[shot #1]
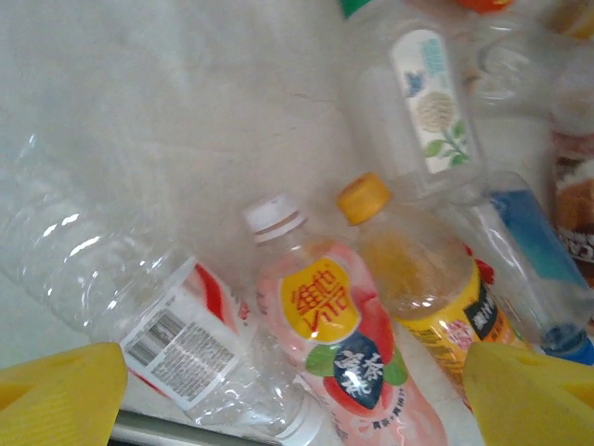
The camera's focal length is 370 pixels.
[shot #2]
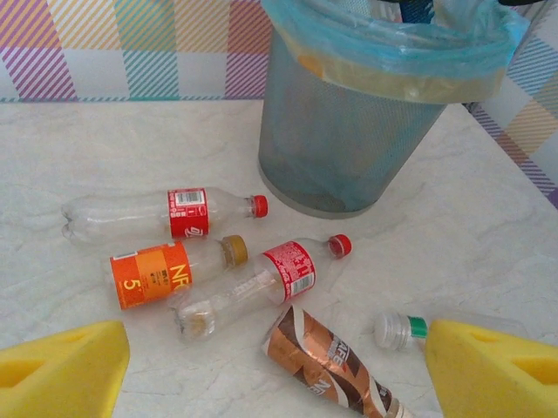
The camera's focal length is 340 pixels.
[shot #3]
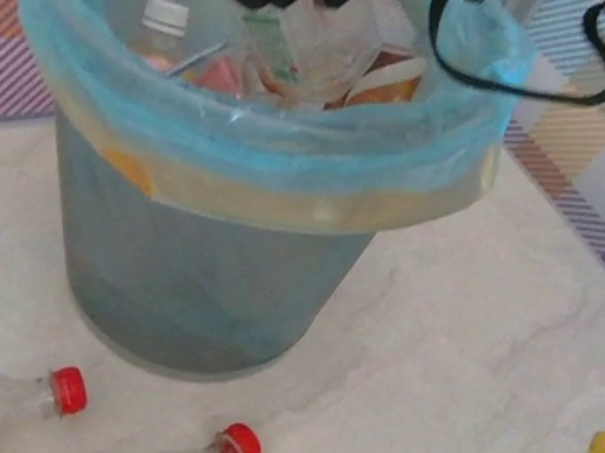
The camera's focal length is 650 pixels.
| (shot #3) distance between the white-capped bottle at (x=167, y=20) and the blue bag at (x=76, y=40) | 6.9 inches |
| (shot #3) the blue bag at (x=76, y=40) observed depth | 10.6 inches |
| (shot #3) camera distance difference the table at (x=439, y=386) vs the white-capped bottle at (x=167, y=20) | 4.5 inches |
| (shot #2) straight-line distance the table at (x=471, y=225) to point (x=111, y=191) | 22.0 inches |
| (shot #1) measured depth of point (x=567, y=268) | 9.4 inches |
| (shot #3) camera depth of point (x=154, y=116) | 10.4 inches |
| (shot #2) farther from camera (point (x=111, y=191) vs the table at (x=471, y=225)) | the table at (x=471, y=225) |
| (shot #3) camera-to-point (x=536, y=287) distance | 25.9 inches |
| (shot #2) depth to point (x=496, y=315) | 18.0 inches |
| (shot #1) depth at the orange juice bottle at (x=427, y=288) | 8.2 inches |
